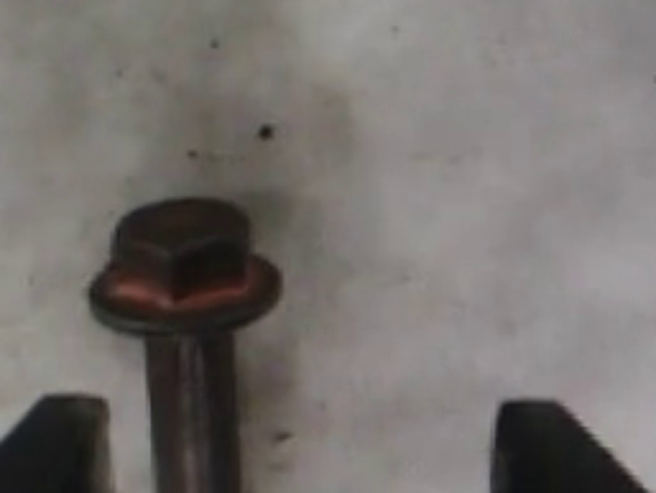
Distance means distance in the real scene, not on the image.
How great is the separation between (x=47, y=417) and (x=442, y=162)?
0.056 m

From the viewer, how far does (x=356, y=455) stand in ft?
0.500

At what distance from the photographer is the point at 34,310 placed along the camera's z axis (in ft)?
0.462

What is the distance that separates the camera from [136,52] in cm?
13.3

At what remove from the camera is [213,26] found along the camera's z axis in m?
0.133

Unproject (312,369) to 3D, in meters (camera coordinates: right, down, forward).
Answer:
(-0.002, 0.014, 0.148)

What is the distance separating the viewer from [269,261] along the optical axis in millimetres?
134

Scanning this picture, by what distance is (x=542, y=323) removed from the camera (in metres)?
0.150

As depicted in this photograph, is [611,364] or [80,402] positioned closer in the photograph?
[80,402]

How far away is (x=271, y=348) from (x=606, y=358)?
0.131 ft

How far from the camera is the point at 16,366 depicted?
0.143 metres

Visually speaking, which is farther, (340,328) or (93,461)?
(340,328)

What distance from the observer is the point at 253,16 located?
0.438 feet

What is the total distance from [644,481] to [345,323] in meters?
0.043

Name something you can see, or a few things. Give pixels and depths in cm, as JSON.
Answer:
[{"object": "single bolt", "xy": [195, 438], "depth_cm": 13.7}]

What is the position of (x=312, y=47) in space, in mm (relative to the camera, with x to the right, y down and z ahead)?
(-2, -22, 136)

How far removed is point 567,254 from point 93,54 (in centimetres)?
5.9
